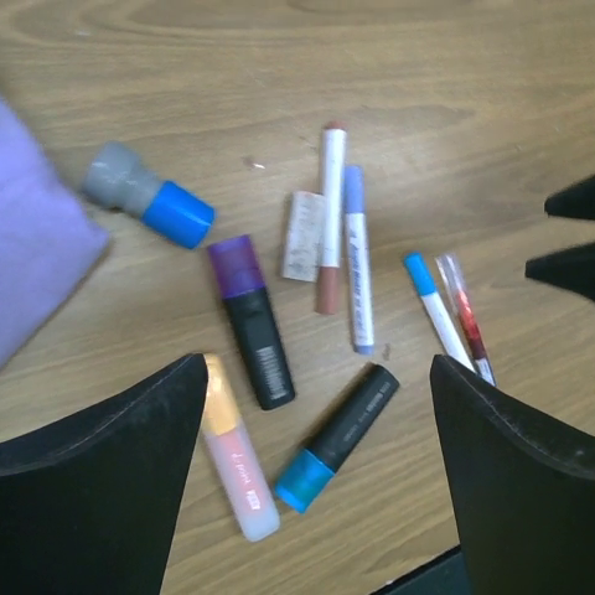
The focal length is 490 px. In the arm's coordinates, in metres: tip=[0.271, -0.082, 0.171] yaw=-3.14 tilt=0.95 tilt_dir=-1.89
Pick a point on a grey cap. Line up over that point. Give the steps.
Grey cap: at (118, 182)
Where the gripper would land: (224, 335)
Offset right in the image: about -0.058 m
Offset up in the image: about 0.078 m
Image right, in the arm's axes = (cos(yaw), sin(yaw)) = (cos(-3.14), sin(-3.14)) = (-1.000, -0.002)
Image up, in the arm's axes = (-sin(yaw), cos(yaw)) = (0.002, -1.000)
Move = offset right * image right + offset up * image up = -0.058 * (-1.000, -0.002) + 0.078 * (0.002, -1.000) = (0.058, -0.078) m
Target = tip + move = (0.271, -0.082) + (0.058, -0.078) = (0.329, -0.160) m
Length of the move = sqrt(0.058^2 + (-0.078)^2) = 0.097 m
Lined up already (within 0.02 m)? 0.097 >= 0.02, so no
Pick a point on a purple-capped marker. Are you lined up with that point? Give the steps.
Purple-capped marker: at (237, 269)
Where the gripper would land: (224, 335)
Offset right in the image: about 0.005 m
Offset up in the image: about 0.039 m
Image right, in the arm's axes = (cos(yaw), sin(yaw)) = (cos(-3.14), sin(-3.14)) = (-1.000, -0.002)
Image up, in the arm's axes = (-sin(yaw), cos(yaw)) = (0.002, -1.000)
Move = offset right * image right + offset up * image up = 0.005 * (-1.000, -0.002) + 0.039 * (0.002, -1.000) = (-0.005, -0.039) m
Target = tip + move = (0.271, -0.082) + (-0.005, -0.039) = (0.266, -0.121) m
Length of the move = sqrt((-0.005)^2 + (-0.039)^2) = 0.039 m
Lined up (within 0.02 m)? 0.039 >= 0.02, so no
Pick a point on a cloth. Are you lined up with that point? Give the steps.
Cloth: at (19, 242)
Where the gripper would land: (224, 335)
Offset right in the image: about -0.098 m
Offset up in the image: about 0.046 m
Image right, in the arm's axes = (cos(yaw), sin(yaw)) = (cos(-3.14), sin(-3.14)) = (-1.000, -0.002)
Image up, in the arm's axes = (-sin(yaw), cos(yaw)) = (0.002, -1.000)
Move = offset right * image right + offset up * image up = -0.098 * (-1.000, -0.002) + 0.046 * (0.002, -1.000) = (0.098, -0.046) m
Target = tip + move = (0.271, -0.082) + (0.098, -0.046) = (0.369, -0.128) m
Length of the move = sqrt(0.098^2 + (-0.046)^2) = 0.108 m
Lined up (within 0.02 m)? 0.108 >= 0.02, so no
